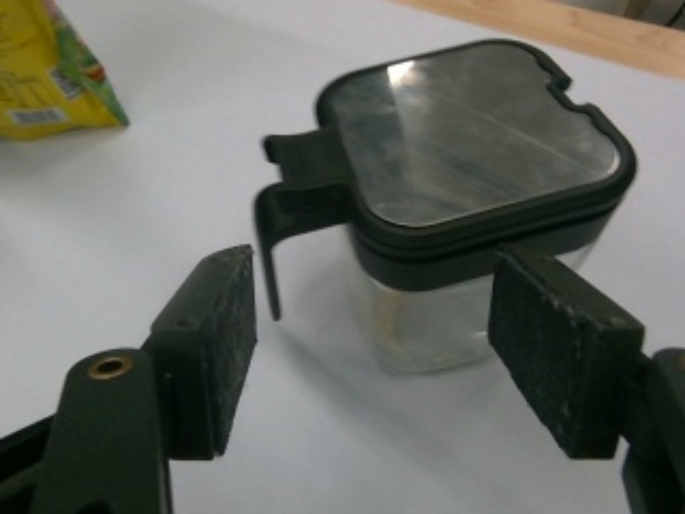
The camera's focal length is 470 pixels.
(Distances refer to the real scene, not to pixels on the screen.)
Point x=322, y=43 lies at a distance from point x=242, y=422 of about 24.9 cm.
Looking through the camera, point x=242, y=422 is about 17.4 cm away.
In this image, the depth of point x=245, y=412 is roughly 17.6 cm.
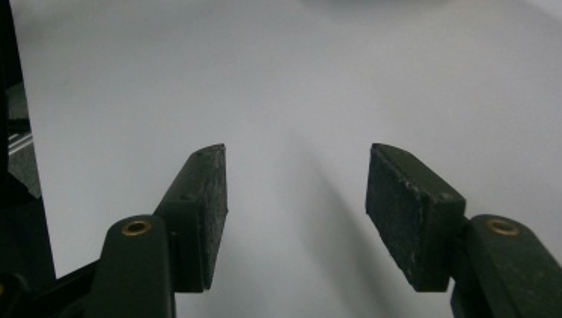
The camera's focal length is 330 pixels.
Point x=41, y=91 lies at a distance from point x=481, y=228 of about 25.8 cm.
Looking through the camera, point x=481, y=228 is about 6.7 cm away.
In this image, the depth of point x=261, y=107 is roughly 17.1 cm.
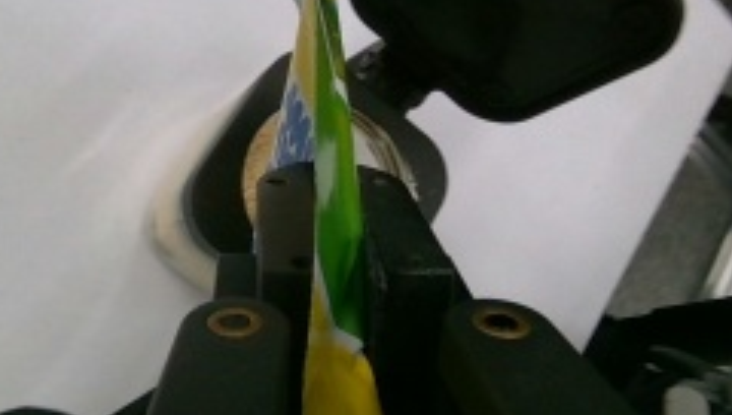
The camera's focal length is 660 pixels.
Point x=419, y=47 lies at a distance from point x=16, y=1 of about 15.9 cm.
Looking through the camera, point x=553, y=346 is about 7.6 cm away.
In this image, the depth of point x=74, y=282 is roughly 24.2 cm.
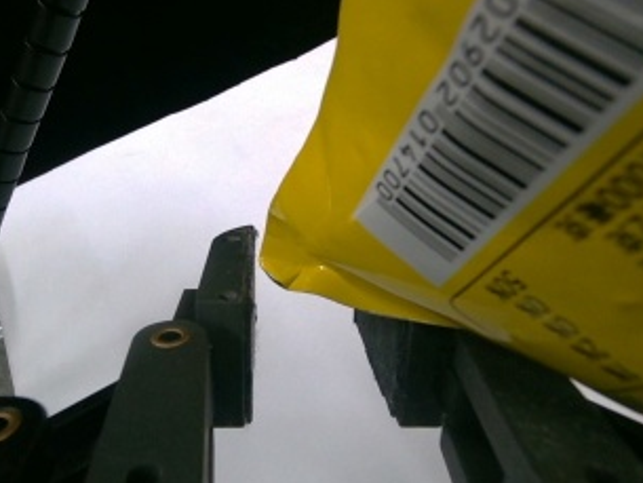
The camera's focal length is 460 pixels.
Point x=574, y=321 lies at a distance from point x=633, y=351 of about 0.8 cm.
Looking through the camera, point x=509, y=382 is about 6.6 cm away.
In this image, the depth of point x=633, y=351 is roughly 6.6 cm.
